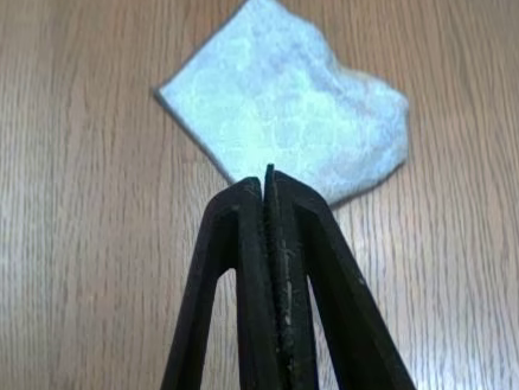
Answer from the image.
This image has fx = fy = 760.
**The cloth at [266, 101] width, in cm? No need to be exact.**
22 cm

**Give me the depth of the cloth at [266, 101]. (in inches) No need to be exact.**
29 in

